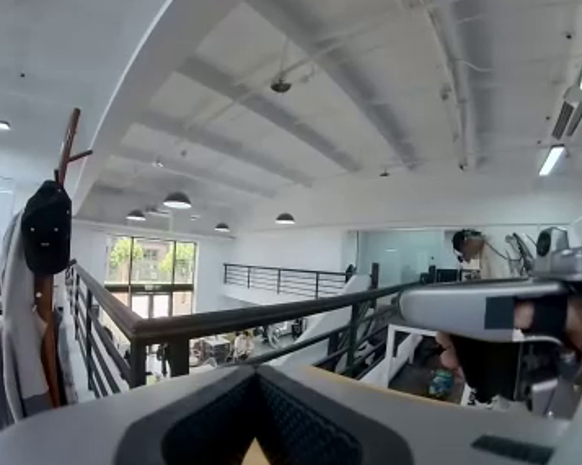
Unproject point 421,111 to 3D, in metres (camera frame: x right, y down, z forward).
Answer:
(2.084, -1.888, 3.559)

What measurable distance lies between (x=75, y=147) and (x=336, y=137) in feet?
16.35

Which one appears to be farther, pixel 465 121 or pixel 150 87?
pixel 465 121

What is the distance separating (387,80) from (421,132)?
1.62m

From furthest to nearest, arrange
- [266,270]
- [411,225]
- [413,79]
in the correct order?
[266,270], [411,225], [413,79]

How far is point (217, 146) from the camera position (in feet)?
15.16

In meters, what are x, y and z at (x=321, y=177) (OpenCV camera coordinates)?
(0.864, -1.522, 6.744)

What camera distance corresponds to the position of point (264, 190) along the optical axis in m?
7.01

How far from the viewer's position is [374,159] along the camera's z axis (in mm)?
5617

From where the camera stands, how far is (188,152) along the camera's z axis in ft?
15.74

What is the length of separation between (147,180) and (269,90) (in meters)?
4.09

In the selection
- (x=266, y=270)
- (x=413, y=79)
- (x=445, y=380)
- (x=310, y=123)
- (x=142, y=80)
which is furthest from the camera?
(x=266, y=270)

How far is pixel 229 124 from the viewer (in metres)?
4.19

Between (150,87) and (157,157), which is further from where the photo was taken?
(157,157)

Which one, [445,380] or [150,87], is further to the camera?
[445,380]

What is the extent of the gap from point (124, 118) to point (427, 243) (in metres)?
6.50

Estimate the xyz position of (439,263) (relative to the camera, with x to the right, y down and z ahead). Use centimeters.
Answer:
(365.1, 71.2, 569.5)

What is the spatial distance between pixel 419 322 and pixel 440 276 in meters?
4.30

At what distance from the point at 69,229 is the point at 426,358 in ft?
12.07

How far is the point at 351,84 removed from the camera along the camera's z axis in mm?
3050

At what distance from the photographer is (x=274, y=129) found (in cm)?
442.4

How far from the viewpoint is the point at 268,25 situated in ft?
7.25

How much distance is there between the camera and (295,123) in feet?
14.02
